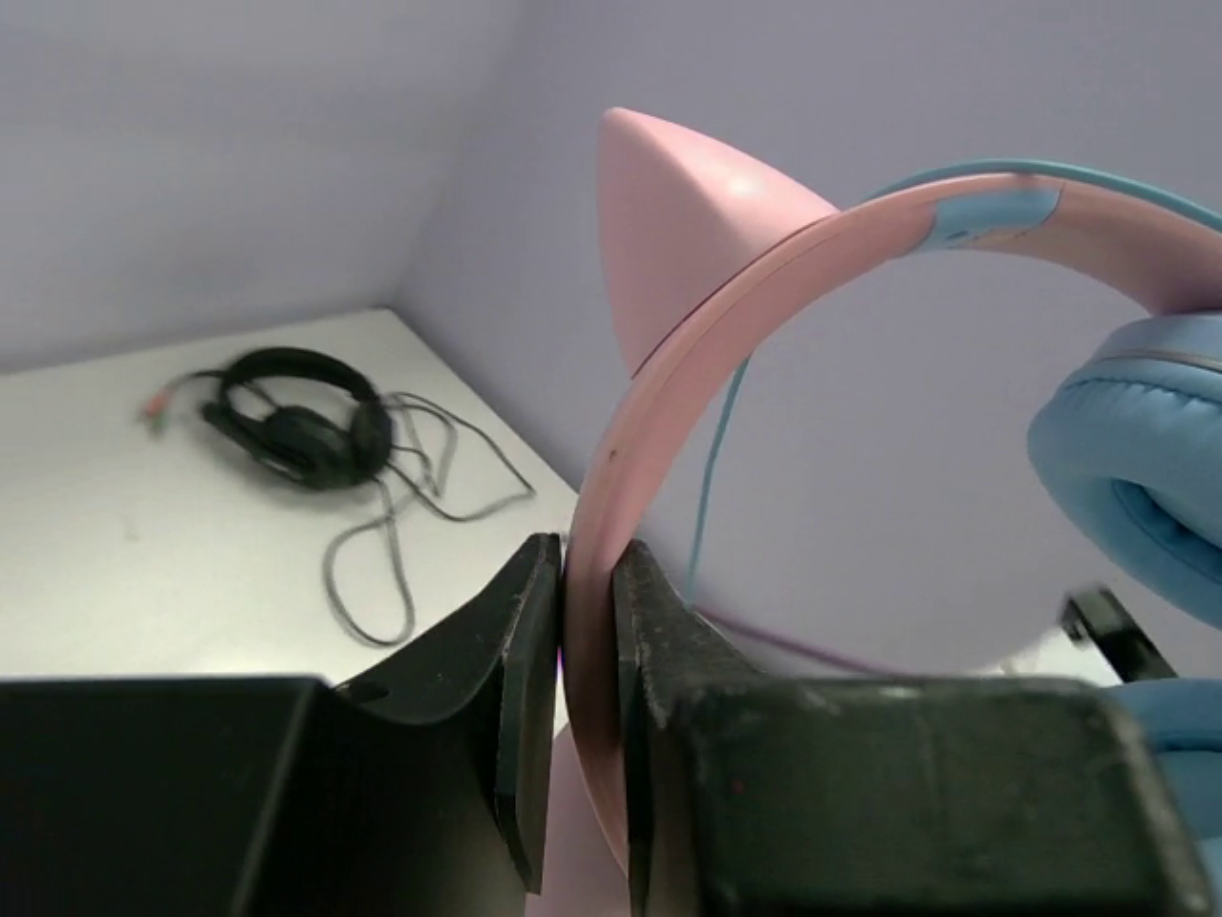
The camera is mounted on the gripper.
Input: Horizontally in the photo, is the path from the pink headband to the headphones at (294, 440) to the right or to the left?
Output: Left
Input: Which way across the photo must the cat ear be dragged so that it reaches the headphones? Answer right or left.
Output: Left
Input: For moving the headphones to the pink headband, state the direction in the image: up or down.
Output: Up
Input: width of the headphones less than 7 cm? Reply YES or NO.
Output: NO
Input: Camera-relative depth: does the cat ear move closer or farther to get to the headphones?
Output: Farther
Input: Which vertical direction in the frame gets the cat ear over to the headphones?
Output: Down
